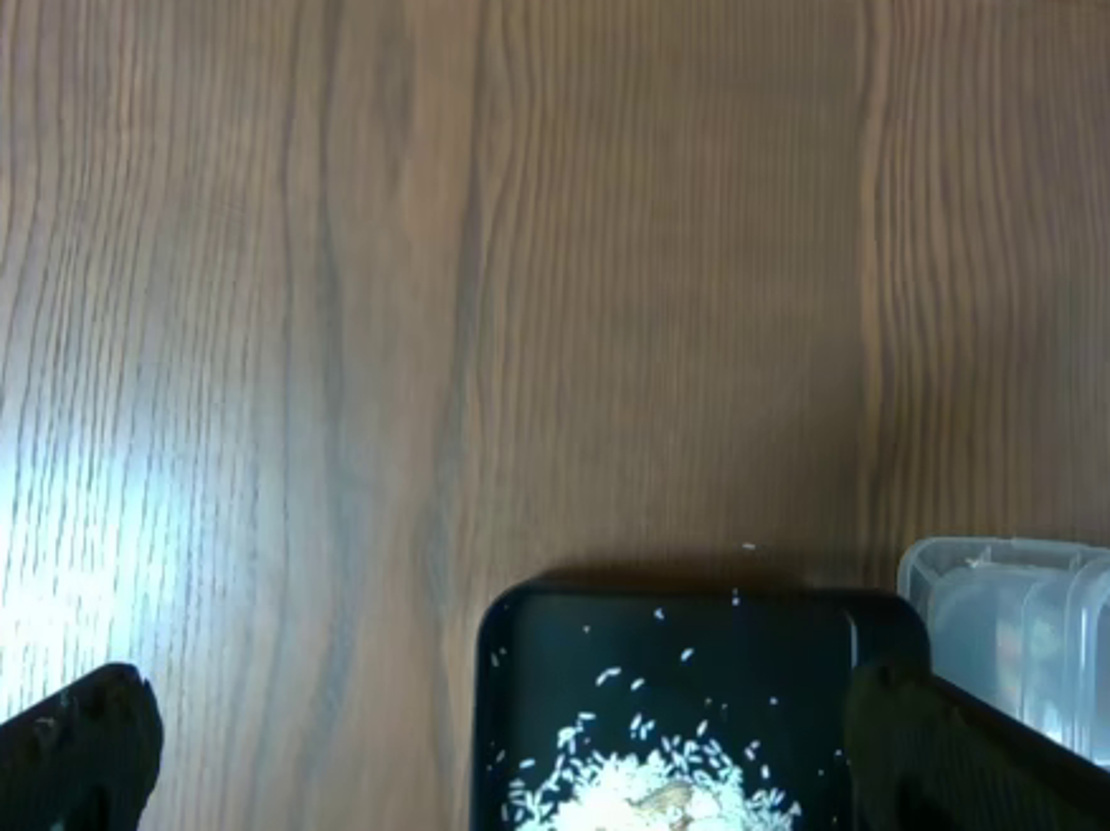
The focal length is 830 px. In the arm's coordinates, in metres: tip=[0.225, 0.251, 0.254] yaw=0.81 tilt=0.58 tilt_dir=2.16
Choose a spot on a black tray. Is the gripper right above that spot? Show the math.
Black tray: pixel (779, 644)
Where the gripper would land: (405, 559)
Error right in the image: about 0.168 m
Error up in the image: about -0.039 m
Image right, in the arm's axes = (cos(yaw), sin(yaw)) = (cos(0.81), sin(0.81)) = (0.689, 0.724)
Image up, in the arm's axes = (-sin(yaw), cos(yaw)) = (-0.724, 0.689)
Move = error right * image right + error up * image up = 0.168 * (0.689, 0.724) + (-0.039) * (-0.724, 0.689) = (0.144, 0.095) m
Target = tip + move = (0.225, 0.251) + (0.144, 0.095) = (0.369, 0.346) m
Length of the move = sqrt(0.144^2 + 0.095^2) = 0.173 m
Lined up (within 0.02 m)? 0.173 >= 0.02, so no
